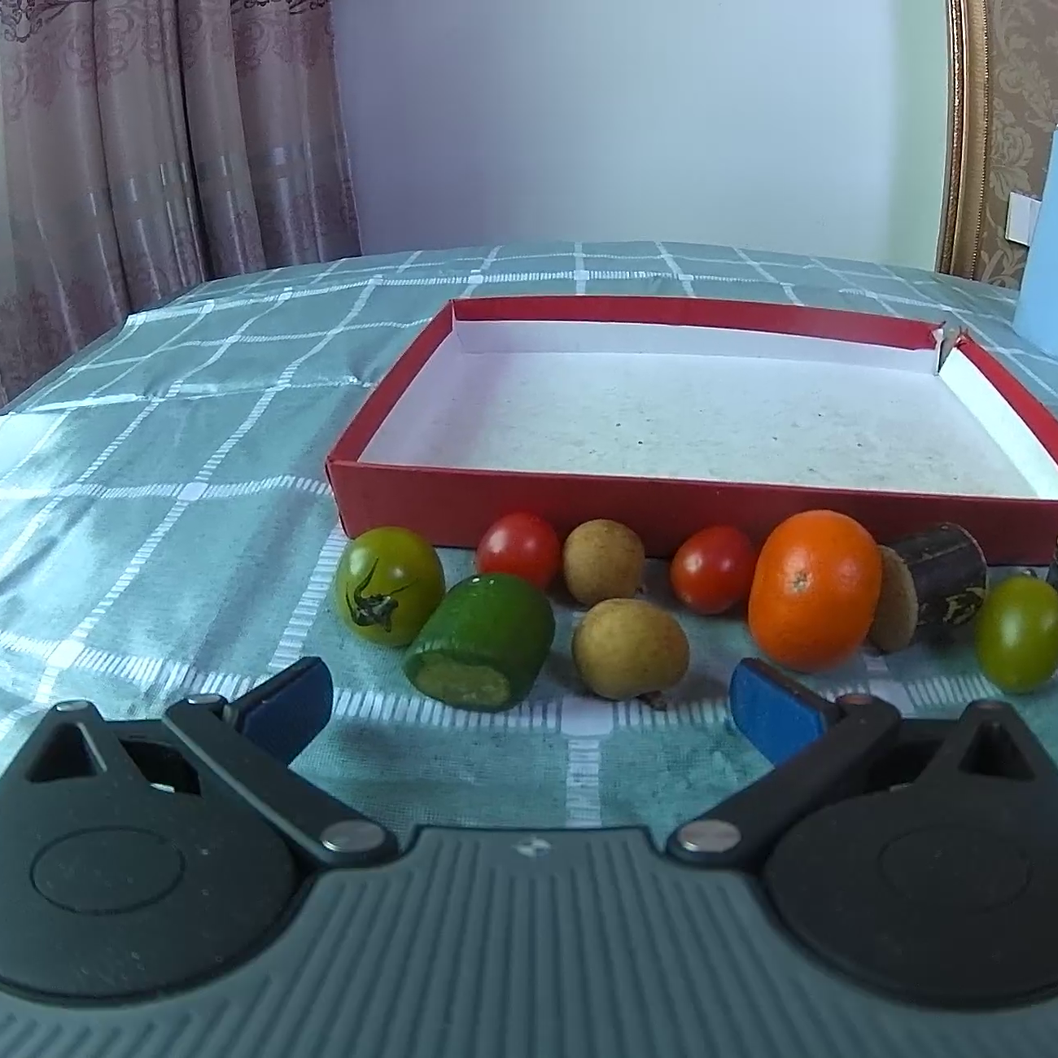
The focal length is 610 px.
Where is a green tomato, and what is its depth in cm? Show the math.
Pixel: (390, 585)
Endpoints: (351, 631), (421, 537)
Size in pixels = sqrt((421 - 351)^2 + (631 - 537)^2) = 117 px
Real size ≈ 3.4 cm
Distance from the camera = focal length * real size / size in pixels = 610 * 3.4 / 117 = 17.7 cm
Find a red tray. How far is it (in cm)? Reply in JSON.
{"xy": [719, 501], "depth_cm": 18.1}
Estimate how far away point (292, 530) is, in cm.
22.4
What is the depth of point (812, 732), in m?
0.094
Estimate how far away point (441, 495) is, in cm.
19.5
